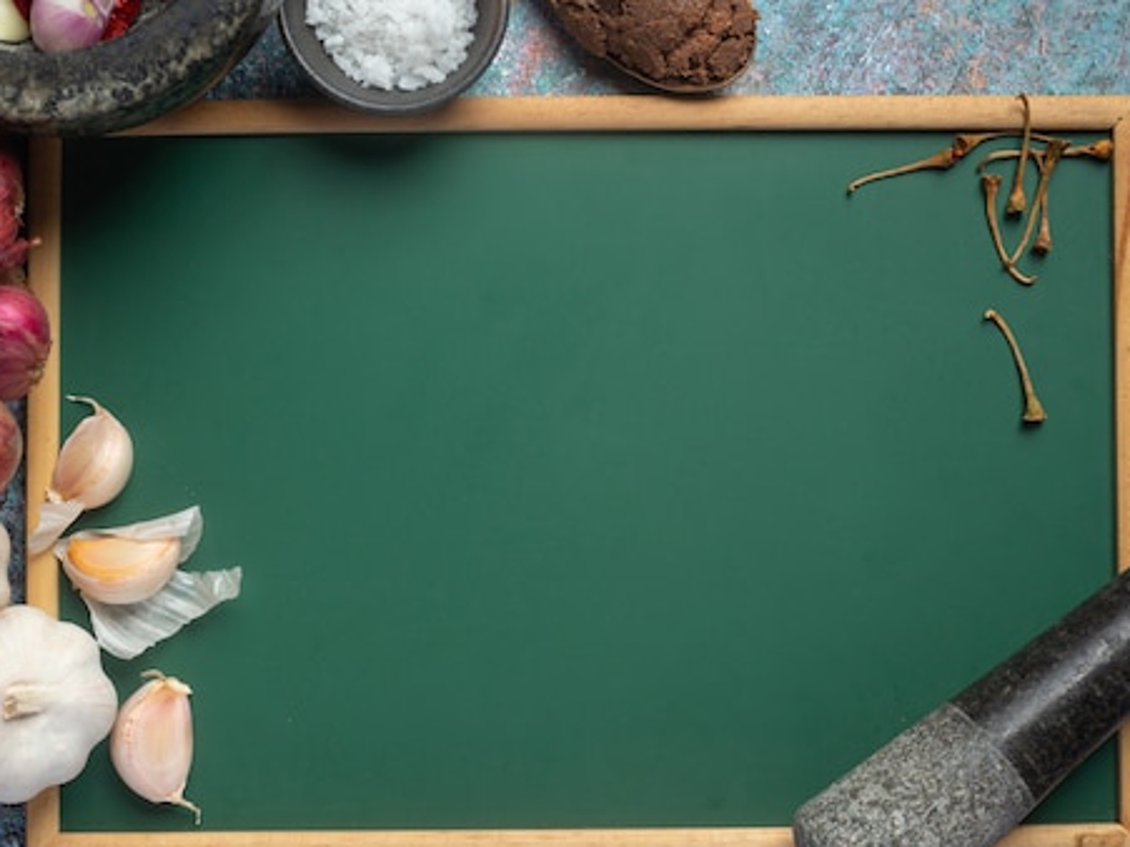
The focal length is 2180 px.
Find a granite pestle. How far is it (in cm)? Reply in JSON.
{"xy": [1008, 740], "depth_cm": 57.3}
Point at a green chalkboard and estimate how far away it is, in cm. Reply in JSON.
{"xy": [587, 462], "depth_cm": 60.3}
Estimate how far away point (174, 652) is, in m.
0.604
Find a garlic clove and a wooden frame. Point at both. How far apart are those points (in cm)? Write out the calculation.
Garlic clove: at (139, 570), depth: about 59.1 cm
Wooden frame: at (622, 119), depth: about 59.7 cm
Offset in the image plane: about 18.0 cm
Depth offset = 59.7 - 59.1 = 0.6 cm
Distance = sqrt(offset in the image plane^2 + depth offset^2) = sqrt(18.0^2 + 0.6^2) = 18.0 cm
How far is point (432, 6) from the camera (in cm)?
58.2
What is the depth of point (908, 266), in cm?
60.3
